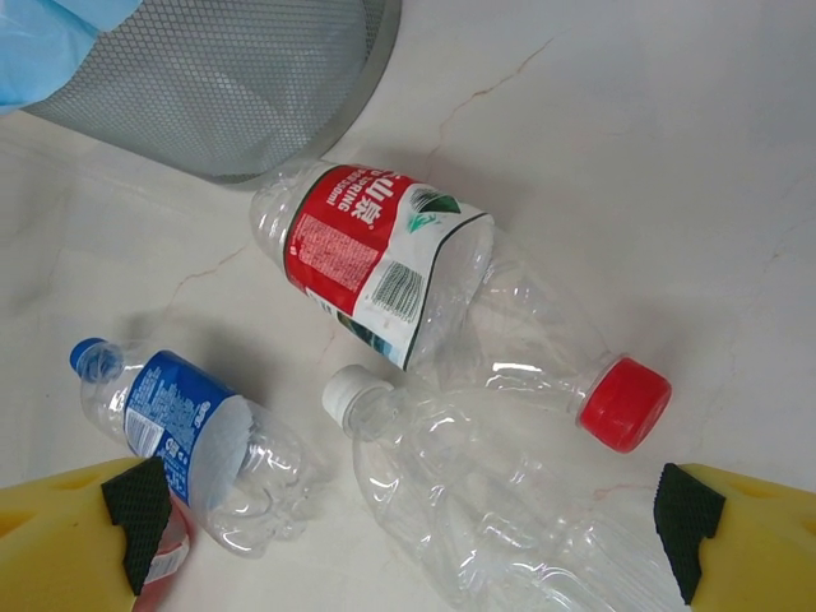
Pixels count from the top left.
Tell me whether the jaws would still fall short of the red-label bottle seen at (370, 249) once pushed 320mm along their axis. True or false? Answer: False
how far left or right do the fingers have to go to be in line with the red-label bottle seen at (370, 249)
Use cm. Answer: I'd say 2.0cm left.
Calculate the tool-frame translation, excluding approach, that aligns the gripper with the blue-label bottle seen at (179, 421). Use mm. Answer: Shift 134mm left and 117mm down.
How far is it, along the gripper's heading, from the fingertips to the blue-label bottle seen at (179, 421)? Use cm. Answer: Approximately 15.8cm.
